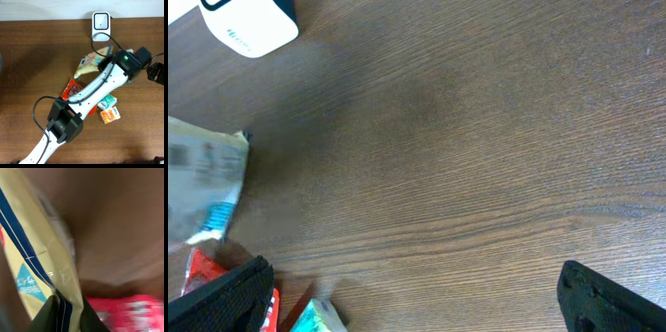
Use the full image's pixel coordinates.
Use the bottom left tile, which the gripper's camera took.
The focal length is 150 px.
I need the distance between the fingertips and the pouch seen at (31, 254). [cm] Use a full sentence.

The gap between the jaw tips and the pouch seen at (31, 254) is about 4.2 cm.

